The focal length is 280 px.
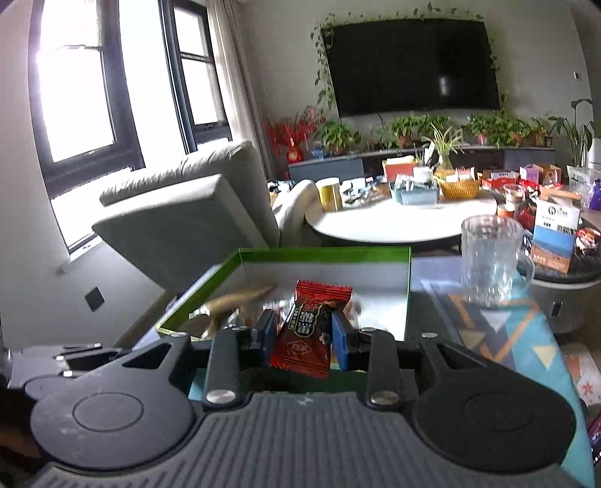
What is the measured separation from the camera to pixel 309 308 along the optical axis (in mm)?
137

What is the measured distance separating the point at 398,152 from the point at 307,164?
82.7 centimetres

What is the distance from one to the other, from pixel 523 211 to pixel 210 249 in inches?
40.79

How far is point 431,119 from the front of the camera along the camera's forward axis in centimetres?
207.4

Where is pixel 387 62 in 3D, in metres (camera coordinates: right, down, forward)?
(0.758, -1.681, 2.009)

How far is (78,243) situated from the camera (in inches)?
39.22

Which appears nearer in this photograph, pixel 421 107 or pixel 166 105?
pixel 166 105

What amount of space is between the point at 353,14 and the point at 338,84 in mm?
760

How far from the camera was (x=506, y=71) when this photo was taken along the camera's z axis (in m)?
1.711

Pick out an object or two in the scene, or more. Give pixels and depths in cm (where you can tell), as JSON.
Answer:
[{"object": "red candy wrapper", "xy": [310, 330], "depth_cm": 12.9}, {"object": "glass mug", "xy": [492, 263]}]

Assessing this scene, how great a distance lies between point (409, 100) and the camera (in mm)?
2137

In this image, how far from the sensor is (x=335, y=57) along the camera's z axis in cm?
210.1

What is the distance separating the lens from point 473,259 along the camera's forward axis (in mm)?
294

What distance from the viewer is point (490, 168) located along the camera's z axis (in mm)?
2054

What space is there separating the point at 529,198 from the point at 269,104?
240.2 centimetres

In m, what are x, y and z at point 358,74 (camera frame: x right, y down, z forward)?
(0.497, -1.585, 2.137)

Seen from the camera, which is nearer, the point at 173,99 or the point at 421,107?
the point at 173,99

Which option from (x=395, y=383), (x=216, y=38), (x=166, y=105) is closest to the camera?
(x=395, y=383)
